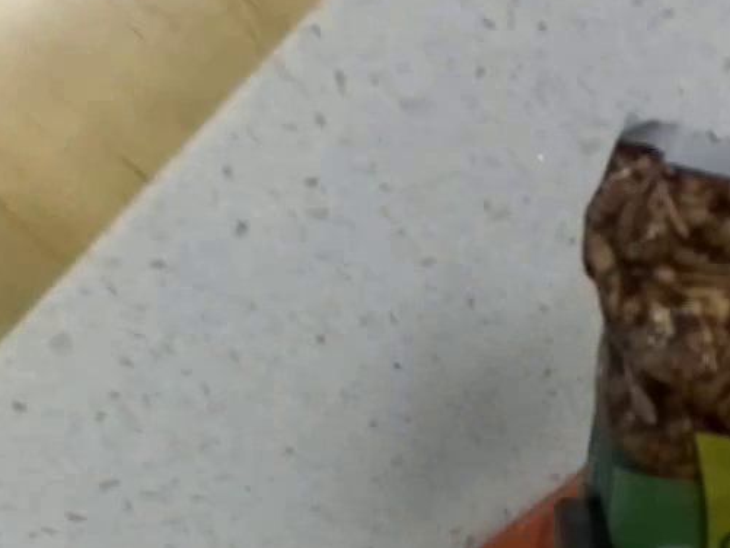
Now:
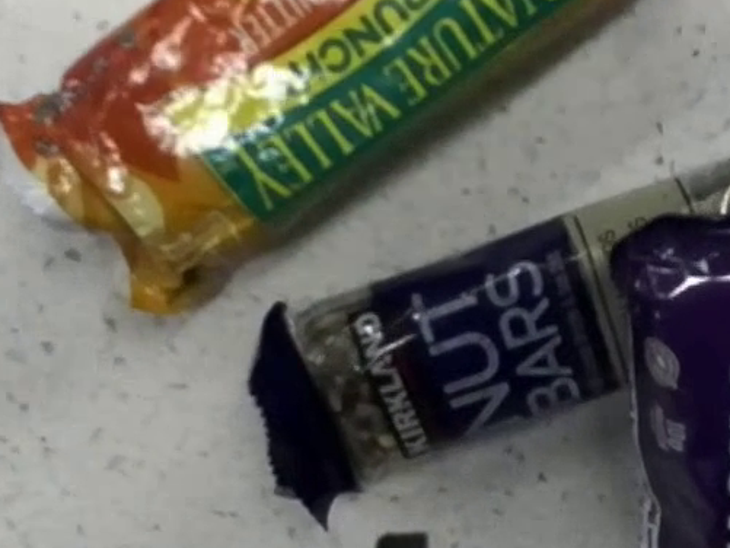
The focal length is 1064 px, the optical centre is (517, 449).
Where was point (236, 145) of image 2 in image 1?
out of view
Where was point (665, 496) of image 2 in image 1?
out of view
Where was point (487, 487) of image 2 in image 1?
out of view
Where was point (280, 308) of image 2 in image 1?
out of view
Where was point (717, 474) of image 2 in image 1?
out of view
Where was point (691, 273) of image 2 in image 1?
out of view
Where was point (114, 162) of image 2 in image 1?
out of view
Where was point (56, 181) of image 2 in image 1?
out of view
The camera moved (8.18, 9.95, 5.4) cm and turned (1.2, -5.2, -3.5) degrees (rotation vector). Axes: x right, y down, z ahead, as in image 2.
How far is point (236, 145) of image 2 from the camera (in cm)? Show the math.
In image 1: out of view, so can't triangulate
Depth by eye ≈ 17.5 cm
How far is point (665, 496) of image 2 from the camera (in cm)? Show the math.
In image 1: out of view, so can't triangulate
Depth by eye ≈ 20.8 cm
